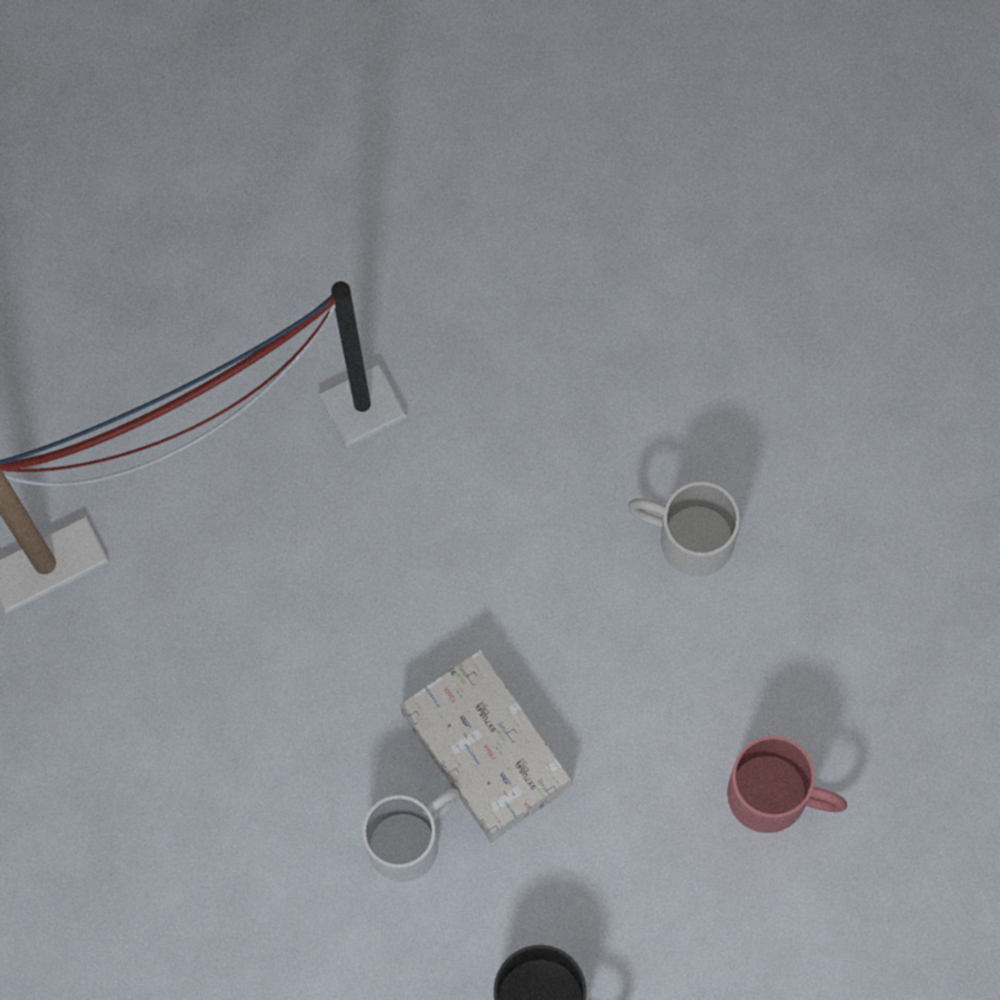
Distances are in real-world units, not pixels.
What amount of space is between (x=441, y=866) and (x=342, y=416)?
1.486 feet

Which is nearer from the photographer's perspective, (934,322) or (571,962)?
(571,962)

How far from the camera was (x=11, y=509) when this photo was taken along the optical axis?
342.4cm

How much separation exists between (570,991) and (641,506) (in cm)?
46.7

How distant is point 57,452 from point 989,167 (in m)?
1.020

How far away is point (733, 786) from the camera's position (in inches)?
139.80

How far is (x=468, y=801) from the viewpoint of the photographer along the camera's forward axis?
3.598m

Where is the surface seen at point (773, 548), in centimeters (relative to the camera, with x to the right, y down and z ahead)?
(26.7, 4.7, 370.8)

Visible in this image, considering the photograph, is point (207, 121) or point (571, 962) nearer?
point (571, 962)

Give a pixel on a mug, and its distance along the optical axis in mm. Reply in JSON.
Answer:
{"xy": [405, 834], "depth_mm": 3646}

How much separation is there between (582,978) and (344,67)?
0.962 meters

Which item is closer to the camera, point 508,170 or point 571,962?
point 571,962

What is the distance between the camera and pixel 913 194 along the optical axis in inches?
149.11

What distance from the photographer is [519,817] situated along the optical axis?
361.1 centimetres

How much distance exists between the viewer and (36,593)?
3.692 meters

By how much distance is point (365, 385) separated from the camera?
364.3 cm

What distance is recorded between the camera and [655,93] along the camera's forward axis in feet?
12.514

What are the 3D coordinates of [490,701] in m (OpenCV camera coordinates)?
(-0.009, 0.192, 3.619)
